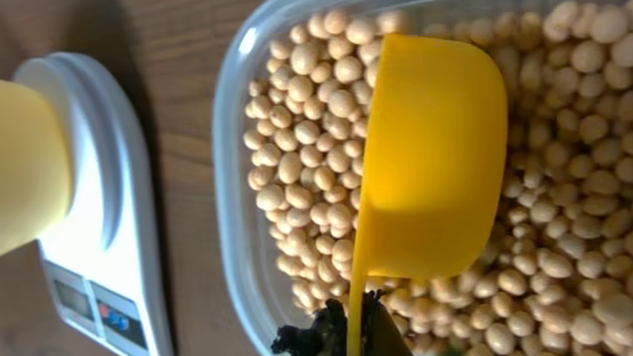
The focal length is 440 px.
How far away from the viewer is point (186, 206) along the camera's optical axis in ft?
0.900

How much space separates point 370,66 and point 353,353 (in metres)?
0.081

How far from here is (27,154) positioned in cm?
25.1

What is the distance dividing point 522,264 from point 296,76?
0.282 ft

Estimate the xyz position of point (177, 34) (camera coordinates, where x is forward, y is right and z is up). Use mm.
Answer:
(255, -80, 83)

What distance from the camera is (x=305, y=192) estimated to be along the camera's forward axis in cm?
14.2

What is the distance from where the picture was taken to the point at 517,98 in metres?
0.107

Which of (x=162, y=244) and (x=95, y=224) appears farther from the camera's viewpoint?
(x=162, y=244)

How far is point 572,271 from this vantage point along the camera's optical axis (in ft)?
0.322

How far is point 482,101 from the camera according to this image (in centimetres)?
9.9

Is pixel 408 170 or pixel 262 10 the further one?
pixel 262 10

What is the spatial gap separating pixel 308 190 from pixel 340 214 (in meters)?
0.015

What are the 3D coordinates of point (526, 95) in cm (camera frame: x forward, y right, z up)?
(10.5, 5.2, 2.0)

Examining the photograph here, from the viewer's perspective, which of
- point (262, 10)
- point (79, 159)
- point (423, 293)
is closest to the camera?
point (423, 293)

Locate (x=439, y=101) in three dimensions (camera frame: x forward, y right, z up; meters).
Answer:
(0.097, 0.028, 0.017)

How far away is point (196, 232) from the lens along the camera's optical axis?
273 millimetres

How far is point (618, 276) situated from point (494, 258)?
0.027m

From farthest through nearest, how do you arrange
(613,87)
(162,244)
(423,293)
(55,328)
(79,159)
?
(55,328), (162,244), (79,159), (423,293), (613,87)

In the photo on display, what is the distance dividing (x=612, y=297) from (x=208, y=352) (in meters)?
0.253

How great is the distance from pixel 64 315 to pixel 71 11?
25.0 cm

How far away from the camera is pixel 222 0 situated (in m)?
0.228

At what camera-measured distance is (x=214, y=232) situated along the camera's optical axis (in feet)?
0.857

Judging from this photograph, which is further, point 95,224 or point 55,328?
point 55,328
